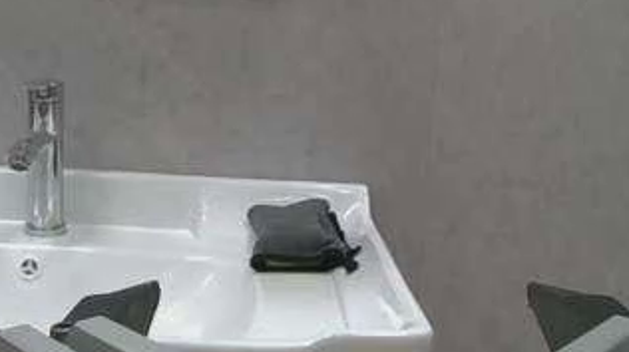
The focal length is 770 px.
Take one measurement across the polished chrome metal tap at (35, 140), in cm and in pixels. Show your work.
Physical size ≈ 18.9 cm
Edge pixels: (34, 82), (38, 235)
Size in pixels = √((38 − 34)² + (235 − 82)²) = 153 px
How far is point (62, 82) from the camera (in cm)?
92.4
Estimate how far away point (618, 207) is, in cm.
104.6
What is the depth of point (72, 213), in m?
0.992
